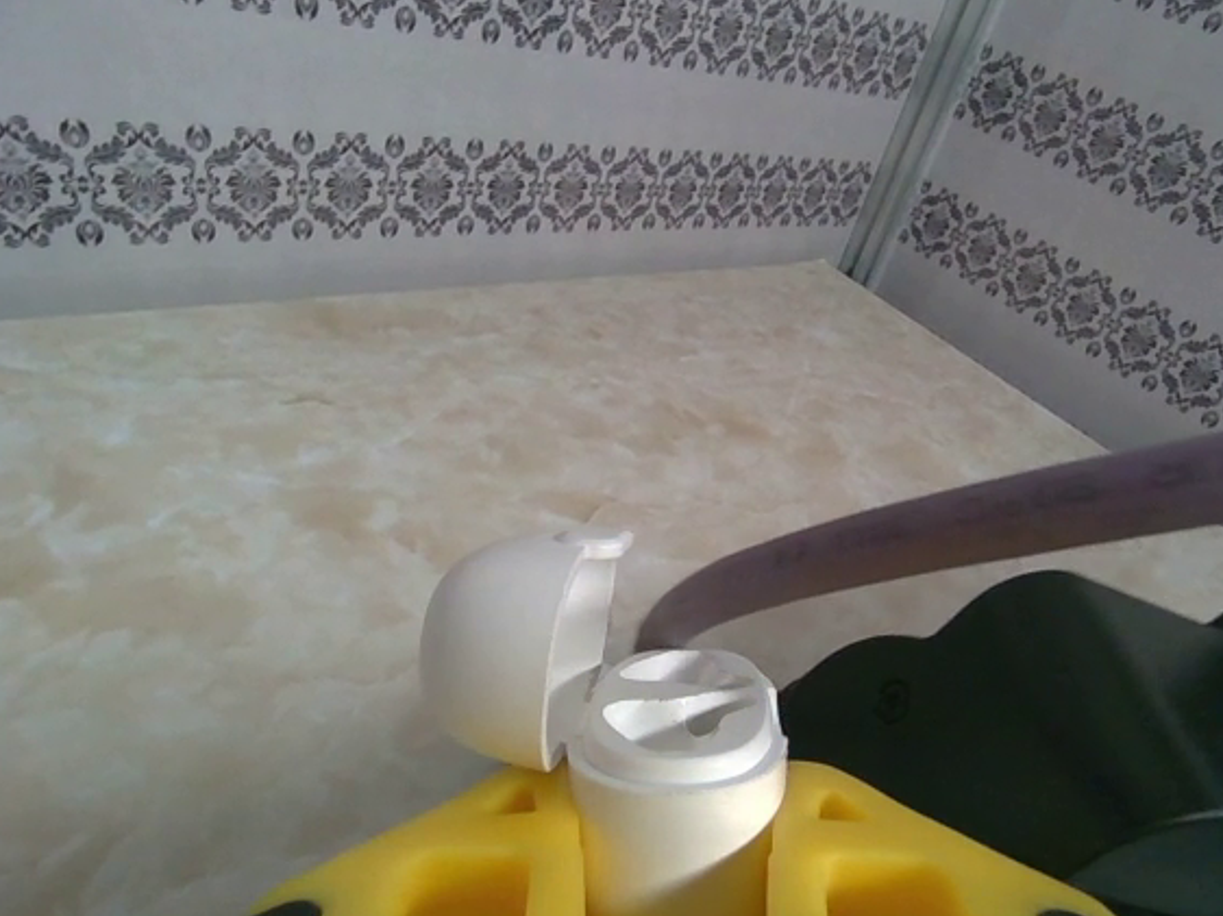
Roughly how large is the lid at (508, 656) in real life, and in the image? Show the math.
True size ≈ 2.2 cm
Edges: (485, 753), (539, 535)
Size in pixels = √((539 - 485)² + (753 - 535)²) = 225 px
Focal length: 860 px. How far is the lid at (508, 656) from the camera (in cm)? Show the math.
Distance = focal length × true size / size in pixels = 860 × 2.2 / 225 = 8.4 cm
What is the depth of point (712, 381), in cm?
63.9
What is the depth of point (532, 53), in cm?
58.7
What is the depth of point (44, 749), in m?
0.29
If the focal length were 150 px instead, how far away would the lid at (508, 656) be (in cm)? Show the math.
Distance = focal length × true size / size in pixels = 150 × 2.2 / 225 = 1.5 cm
